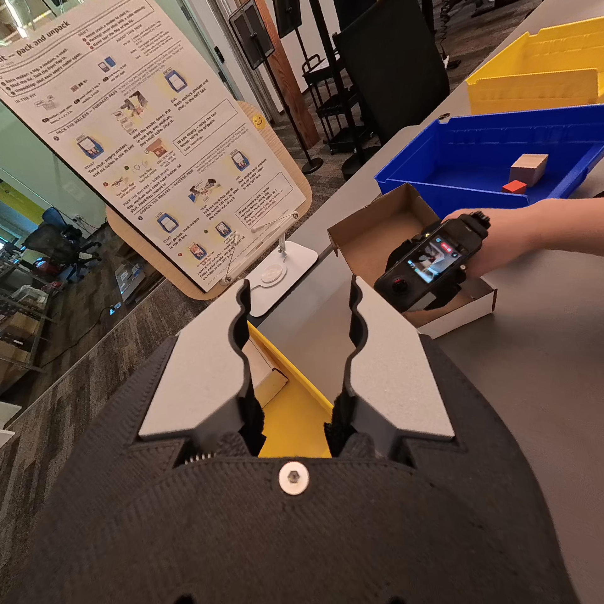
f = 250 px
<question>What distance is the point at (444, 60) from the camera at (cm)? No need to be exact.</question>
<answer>244 cm or so.</answer>
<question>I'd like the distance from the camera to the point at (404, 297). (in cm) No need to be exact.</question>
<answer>It's about 26 cm away.</answer>
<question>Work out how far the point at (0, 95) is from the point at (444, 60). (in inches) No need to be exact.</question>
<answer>The distance is about 135 in.</answer>
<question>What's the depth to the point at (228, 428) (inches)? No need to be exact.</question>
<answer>Approximately 3 in.</answer>
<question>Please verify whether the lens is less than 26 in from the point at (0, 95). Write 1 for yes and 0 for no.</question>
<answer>1</answer>
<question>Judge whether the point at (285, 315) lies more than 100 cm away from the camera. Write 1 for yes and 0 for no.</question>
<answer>0</answer>
